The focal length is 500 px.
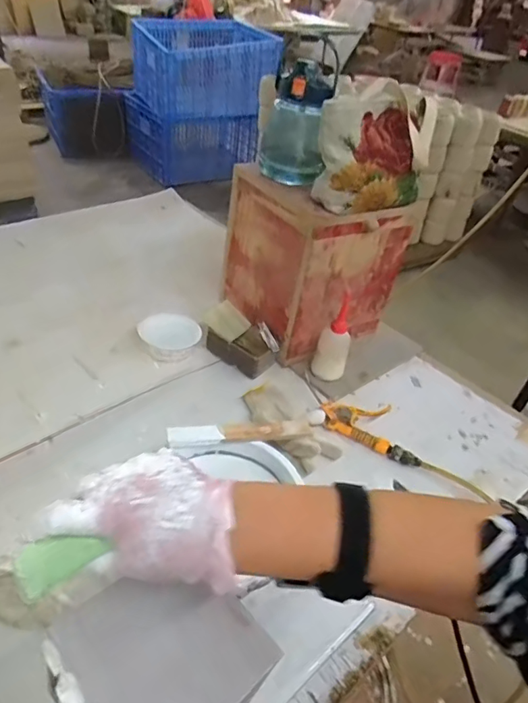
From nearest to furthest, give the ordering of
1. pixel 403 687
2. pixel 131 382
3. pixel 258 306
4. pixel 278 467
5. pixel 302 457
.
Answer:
pixel 278 467 < pixel 302 457 < pixel 131 382 < pixel 258 306 < pixel 403 687

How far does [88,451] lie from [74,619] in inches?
17.98

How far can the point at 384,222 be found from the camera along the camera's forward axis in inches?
34.74

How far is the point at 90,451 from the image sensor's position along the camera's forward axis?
754mm

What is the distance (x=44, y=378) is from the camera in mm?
847

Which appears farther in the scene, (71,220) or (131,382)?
(71,220)

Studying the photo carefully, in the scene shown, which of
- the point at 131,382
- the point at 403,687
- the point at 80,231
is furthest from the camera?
the point at 80,231

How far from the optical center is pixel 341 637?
0.575 meters

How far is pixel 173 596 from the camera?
1.133 feet

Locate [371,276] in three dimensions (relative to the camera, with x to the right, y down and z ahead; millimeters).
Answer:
(206, -144, 953)

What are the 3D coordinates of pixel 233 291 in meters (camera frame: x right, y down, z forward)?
(-0.065, -0.126, 1.042)

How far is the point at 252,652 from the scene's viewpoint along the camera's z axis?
33.0cm

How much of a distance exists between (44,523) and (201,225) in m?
1.281

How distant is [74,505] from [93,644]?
90 millimetres

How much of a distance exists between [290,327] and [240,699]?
2.155 feet

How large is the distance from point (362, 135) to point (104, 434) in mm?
609

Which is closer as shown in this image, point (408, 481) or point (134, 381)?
point (408, 481)

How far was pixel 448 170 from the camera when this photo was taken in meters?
2.483

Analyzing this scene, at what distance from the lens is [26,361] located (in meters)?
0.876

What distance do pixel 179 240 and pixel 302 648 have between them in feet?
3.670

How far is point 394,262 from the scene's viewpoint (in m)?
0.966

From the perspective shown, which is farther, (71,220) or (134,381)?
(71,220)

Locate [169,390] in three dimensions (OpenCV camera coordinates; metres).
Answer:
(-0.170, 0.070, 0.889)
